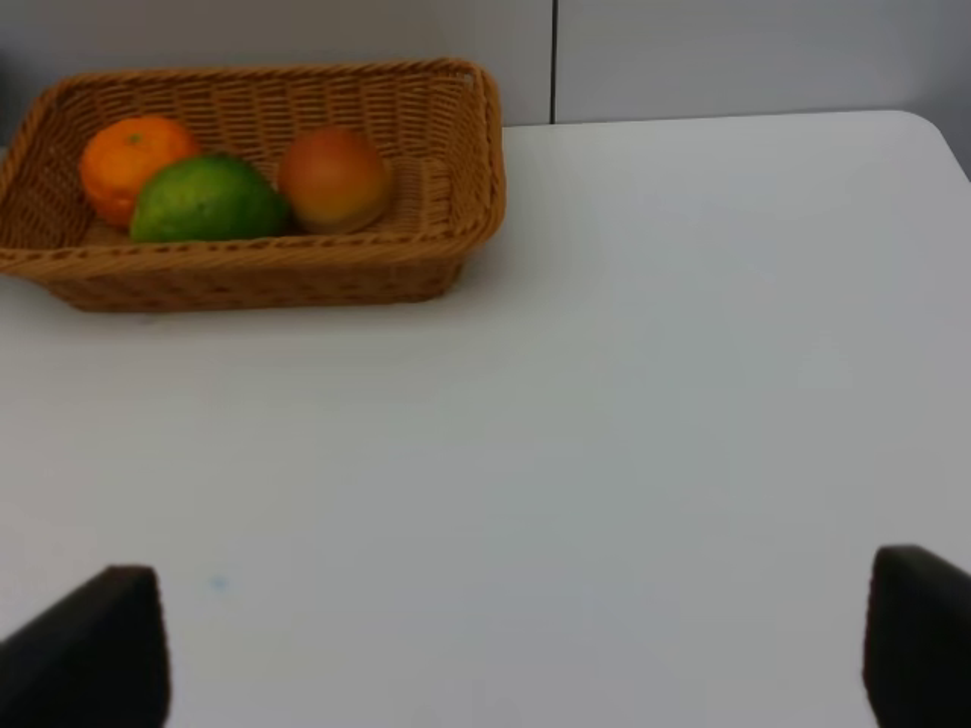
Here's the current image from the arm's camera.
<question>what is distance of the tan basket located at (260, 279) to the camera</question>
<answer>19.3 inches or so.</answer>
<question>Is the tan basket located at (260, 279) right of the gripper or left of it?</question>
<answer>Left, that's it.</answer>
